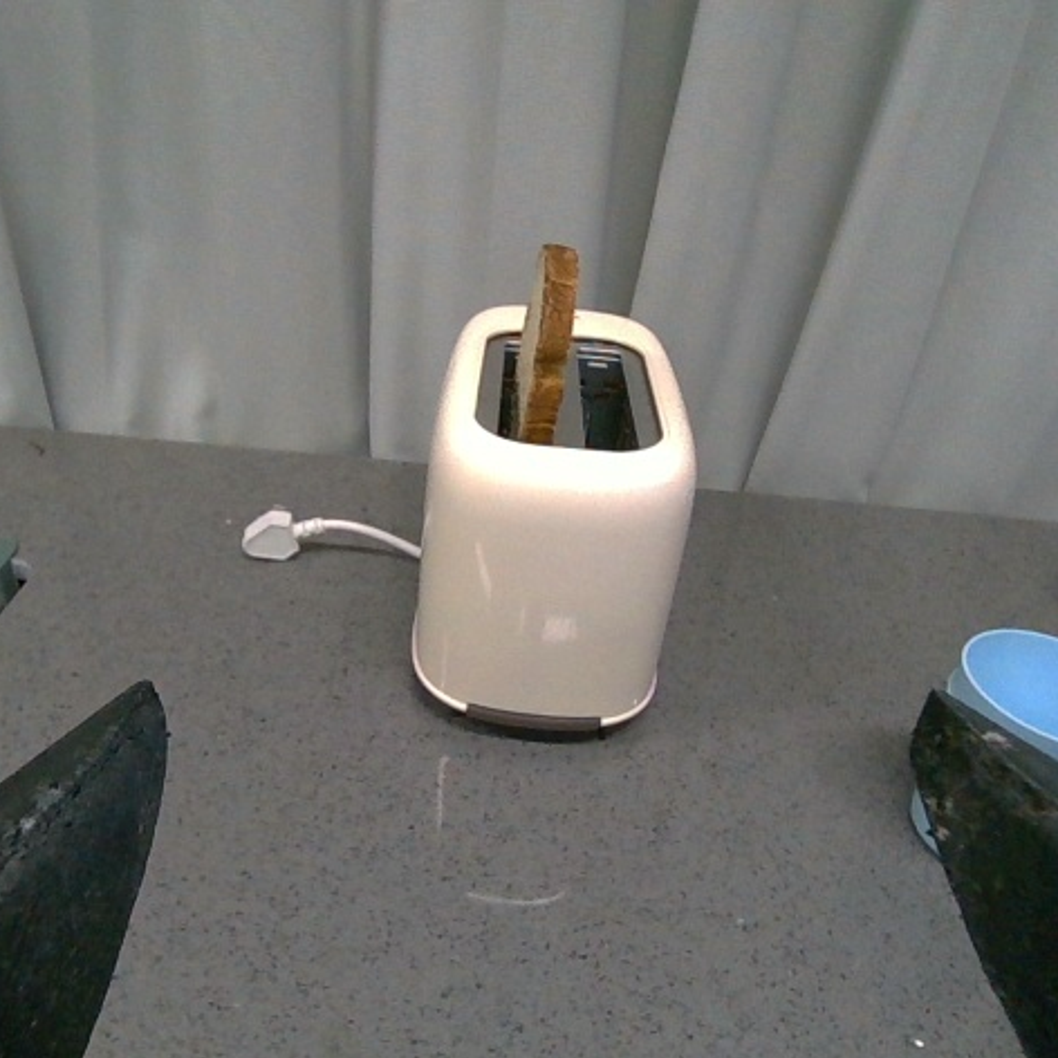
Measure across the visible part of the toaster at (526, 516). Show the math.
Actual size ≈ 12.4 cm
Edges: (426, 506), (687, 532)
Size in pixels = √((687 - 426)² + (532 - 506)²) = 262 px
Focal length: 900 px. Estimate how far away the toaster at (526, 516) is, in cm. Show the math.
Depth = focal length × actual size / size in pixels = 900 × 12.4 / 262 = 42.6 cm
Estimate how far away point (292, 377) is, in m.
0.715
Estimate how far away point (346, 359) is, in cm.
70.6
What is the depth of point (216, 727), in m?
0.478
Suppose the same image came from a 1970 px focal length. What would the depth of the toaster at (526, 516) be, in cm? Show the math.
Depth = focal length × actual size / size in pixels = 1970 × 12.4 / 262 = 93.2 cm
